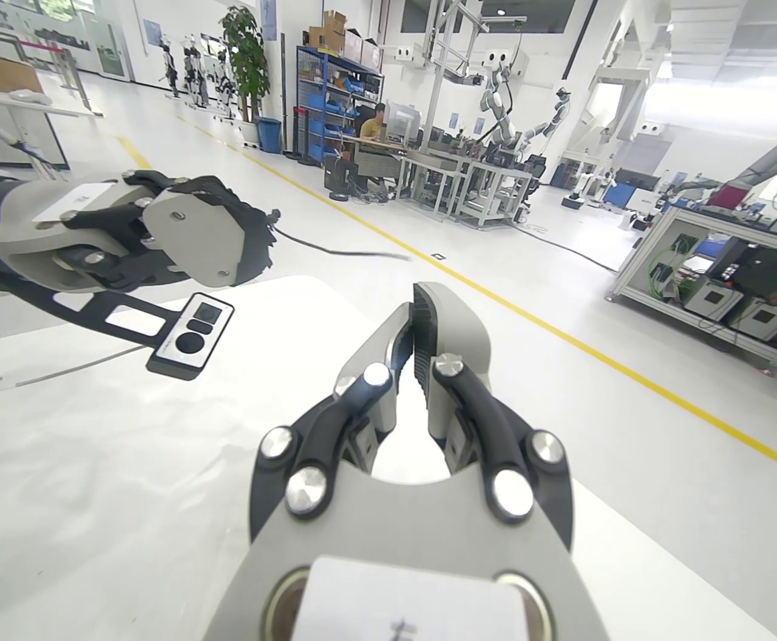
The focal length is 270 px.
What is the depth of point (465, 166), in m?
3.849
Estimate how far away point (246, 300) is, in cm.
50.6
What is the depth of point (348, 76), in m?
4.290
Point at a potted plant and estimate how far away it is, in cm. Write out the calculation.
Position in the image: (244, 39)
Endpoints: (233, 76), (267, 69)
Span in the image = √((267 − 233)² + (76 − 69)²) = 35 px
Actual span ≈ 53.5 cm
Depth = focal length × actual span / span in the image = 270 × 53.5 / 35 = 412.7 cm
